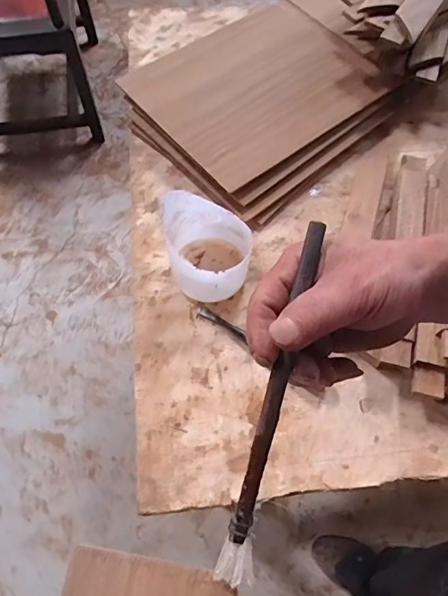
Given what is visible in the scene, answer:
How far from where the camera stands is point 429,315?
0.305 metres

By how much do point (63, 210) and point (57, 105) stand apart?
45.5 centimetres

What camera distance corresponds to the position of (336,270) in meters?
0.258

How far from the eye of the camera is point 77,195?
1.524 metres

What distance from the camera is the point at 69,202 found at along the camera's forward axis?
4.995ft

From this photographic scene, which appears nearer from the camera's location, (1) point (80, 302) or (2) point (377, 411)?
(2) point (377, 411)

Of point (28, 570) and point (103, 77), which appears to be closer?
point (28, 570)

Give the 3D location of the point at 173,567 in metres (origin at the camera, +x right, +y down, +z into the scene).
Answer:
(-0.028, 0.151, 0.264)

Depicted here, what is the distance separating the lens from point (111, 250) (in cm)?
146.5

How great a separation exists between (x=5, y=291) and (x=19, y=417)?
15.01 inches

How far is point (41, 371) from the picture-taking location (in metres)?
1.280

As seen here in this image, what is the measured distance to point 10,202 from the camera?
150.4 centimetres

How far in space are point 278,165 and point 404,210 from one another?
0.178 m

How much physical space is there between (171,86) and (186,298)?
0.992 ft

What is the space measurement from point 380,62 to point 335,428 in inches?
21.26

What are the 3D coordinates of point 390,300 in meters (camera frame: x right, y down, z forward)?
(0.091, 0.001, 0.253)

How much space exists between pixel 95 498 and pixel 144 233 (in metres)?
0.810

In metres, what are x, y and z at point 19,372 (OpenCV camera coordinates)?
(-0.549, 0.199, 1.272)

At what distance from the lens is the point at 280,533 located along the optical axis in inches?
43.76

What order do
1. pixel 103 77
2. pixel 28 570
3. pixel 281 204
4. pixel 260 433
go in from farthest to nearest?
pixel 103 77, pixel 28 570, pixel 281 204, pixel 260 433

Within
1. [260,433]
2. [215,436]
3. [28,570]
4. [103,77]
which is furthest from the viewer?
[103,77]

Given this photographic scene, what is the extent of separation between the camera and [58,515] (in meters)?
1.137

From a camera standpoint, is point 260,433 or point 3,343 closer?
point 260,433
